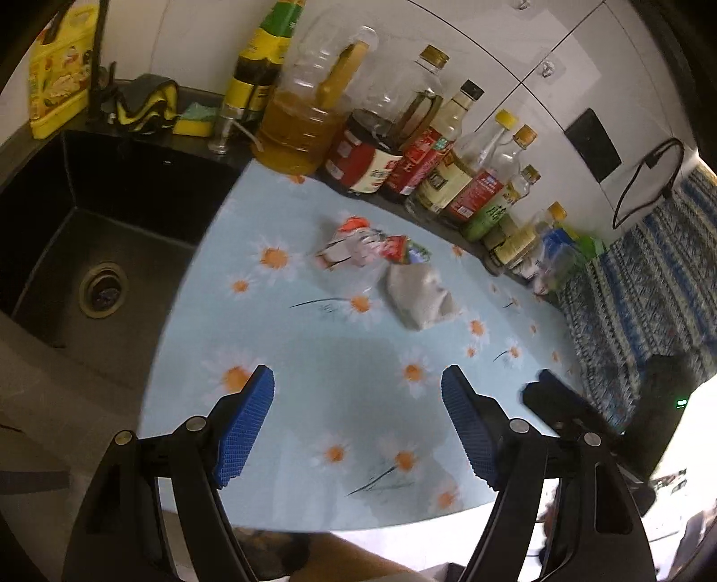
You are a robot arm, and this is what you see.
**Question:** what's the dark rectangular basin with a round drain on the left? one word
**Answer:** Sink

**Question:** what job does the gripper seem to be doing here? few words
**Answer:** Clearing trash off the counter

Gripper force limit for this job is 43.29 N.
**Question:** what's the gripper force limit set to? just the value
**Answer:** 43.29 N

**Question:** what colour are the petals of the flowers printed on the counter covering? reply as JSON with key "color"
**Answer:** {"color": "white"}

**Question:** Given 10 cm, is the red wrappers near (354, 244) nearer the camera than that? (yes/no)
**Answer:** no

